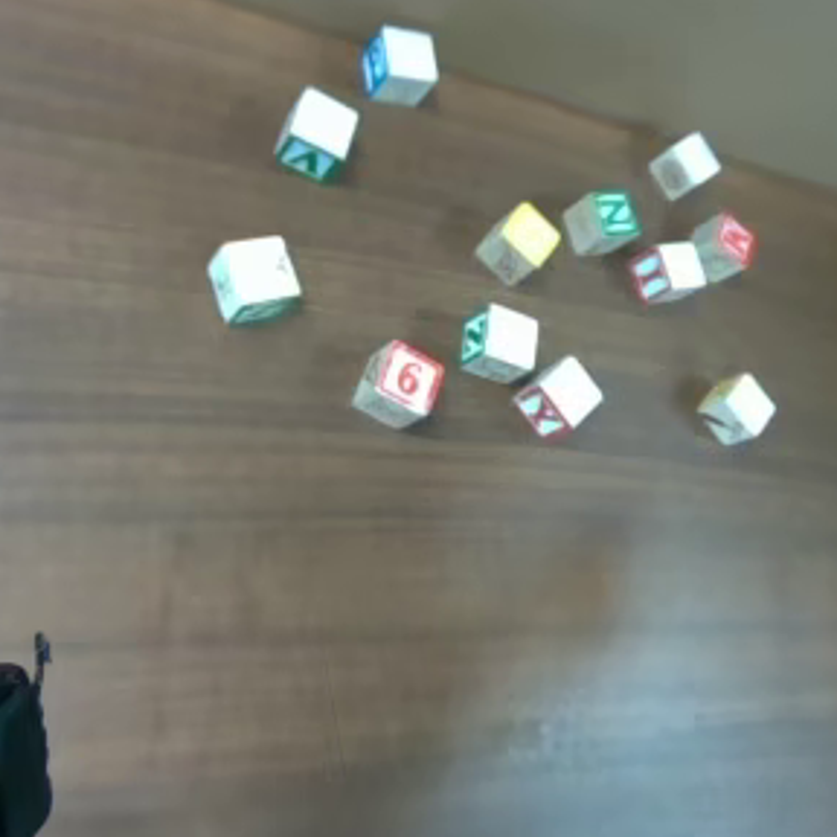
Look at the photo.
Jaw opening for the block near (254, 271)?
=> about 3.6 cm
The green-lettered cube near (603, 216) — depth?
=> about 56.1 cm
